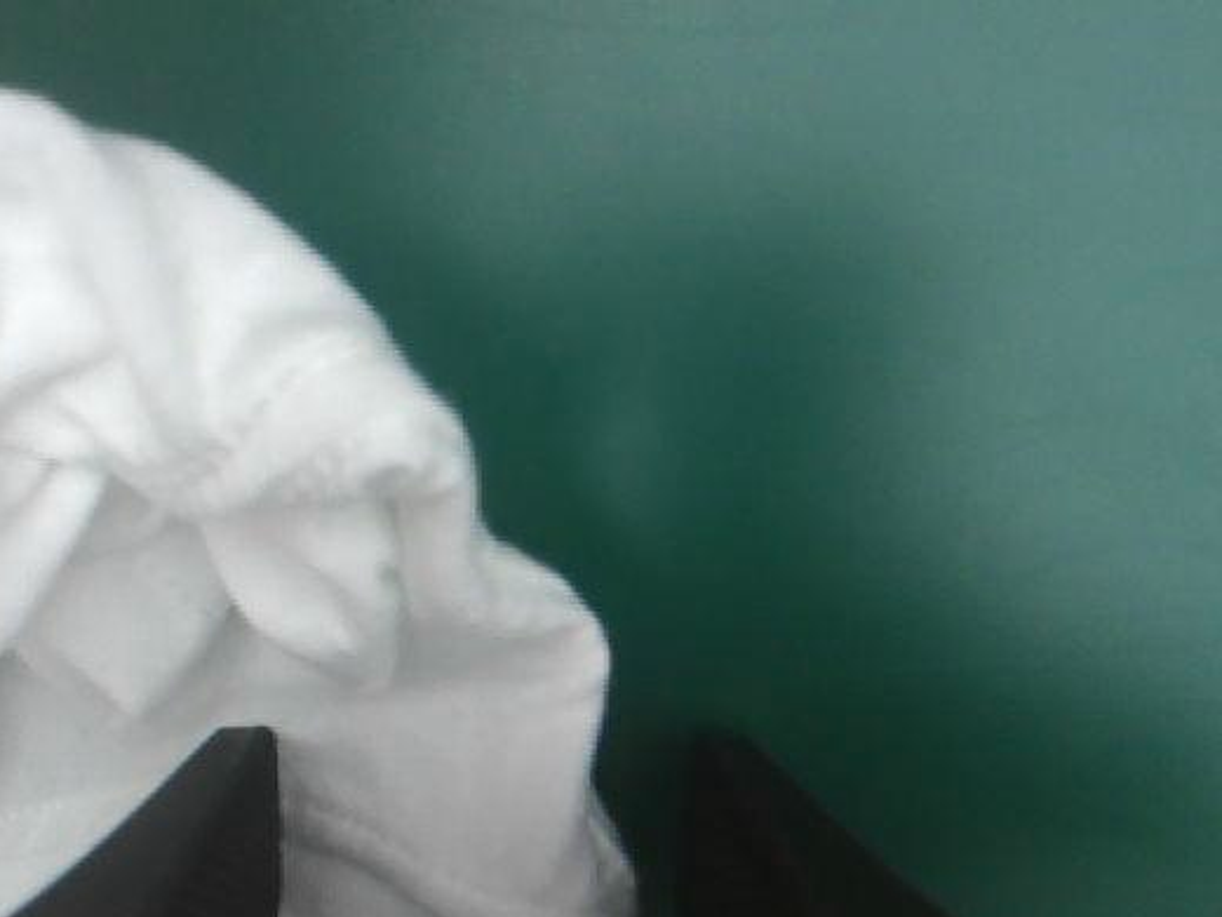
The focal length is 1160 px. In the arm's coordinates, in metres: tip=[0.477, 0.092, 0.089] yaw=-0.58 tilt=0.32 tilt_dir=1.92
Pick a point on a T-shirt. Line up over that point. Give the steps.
T-shirt: at (426, 779)
Going straight down, the gripper lands at: (479, 815)
Offset right in the picture ≈ -0.005 m
Offset up in the picture ≈ 0.005 m
Picture right, in the arm's axes = (cos(yaw), sin(yaw)) = (cos(-0.58), sin(-0.58)) = (0.836, -0.548)
Picture up, in the arm's axes = (-sin(yaw), cos(yaw)) = (0.548, 0.836)
Move = offset right * picture right + offset up * picture up = -0.005 * (0.836, -0.548) + 0.005 * (0.548, 0.836) = (-0.001, 0.007) m
Goal = tip + move = (0.477, 0.092) + (-0.001, 0.007) = (0.476, 0.099) m
Length of the move = sqrt((-0.001)^2 + 0.007^2) = 0.007 m
Lined up already (within 0.02 m)? 0.007 < 0.02, so yes
